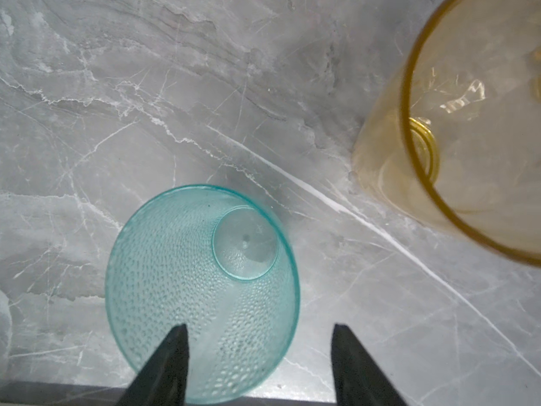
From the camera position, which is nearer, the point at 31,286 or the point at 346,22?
the point at 346,22

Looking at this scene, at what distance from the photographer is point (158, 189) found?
0.768 feet

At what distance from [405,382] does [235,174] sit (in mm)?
187

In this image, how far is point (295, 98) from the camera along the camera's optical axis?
224mm

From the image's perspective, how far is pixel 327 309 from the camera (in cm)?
22.7

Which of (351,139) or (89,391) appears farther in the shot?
(89,391)

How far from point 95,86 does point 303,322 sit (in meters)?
0.251

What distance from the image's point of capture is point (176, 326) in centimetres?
9.3

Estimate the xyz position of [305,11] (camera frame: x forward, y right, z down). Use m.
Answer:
(0.221, 0.028, -0.144)

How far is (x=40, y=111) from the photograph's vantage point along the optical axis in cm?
23.9

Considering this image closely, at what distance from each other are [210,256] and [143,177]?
84 mm

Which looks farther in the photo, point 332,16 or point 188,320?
point 332,16

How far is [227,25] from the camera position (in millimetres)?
226

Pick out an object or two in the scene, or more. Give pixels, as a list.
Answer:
- teal glass [200, 283]

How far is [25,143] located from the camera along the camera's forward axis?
24.1 cm

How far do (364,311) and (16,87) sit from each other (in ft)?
1.128

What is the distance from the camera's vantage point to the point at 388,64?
21.8 centimetres

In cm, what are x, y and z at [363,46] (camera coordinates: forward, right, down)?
(21.9, 7.2, -11.4)
